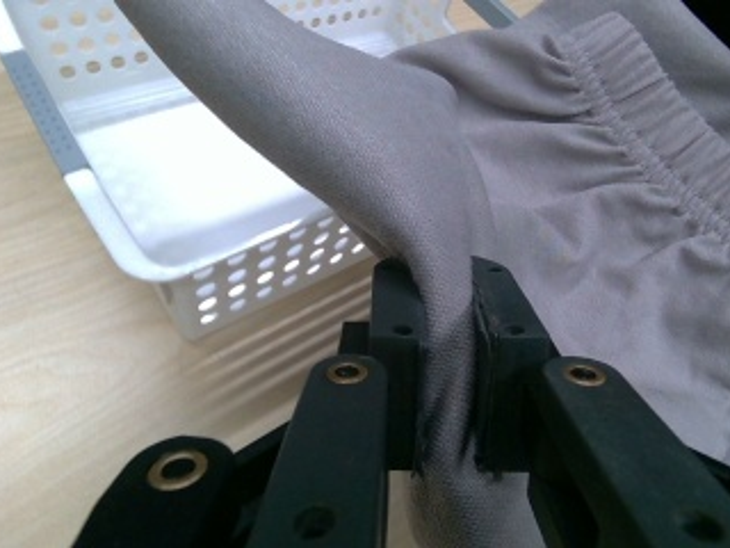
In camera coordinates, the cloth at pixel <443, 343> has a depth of 9 cm.
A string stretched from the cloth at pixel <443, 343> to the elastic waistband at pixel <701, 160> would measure 16 cm.
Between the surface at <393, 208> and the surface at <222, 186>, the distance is 25 cm.
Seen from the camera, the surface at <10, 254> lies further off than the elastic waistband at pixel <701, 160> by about 9 cm.
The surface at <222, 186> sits 32 cm from the camera.
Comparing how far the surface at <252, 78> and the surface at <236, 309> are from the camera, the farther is the surface at <236, 309>.
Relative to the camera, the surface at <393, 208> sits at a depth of 9 cm.
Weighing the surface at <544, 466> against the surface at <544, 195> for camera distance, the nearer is the surface at <544, 466>.
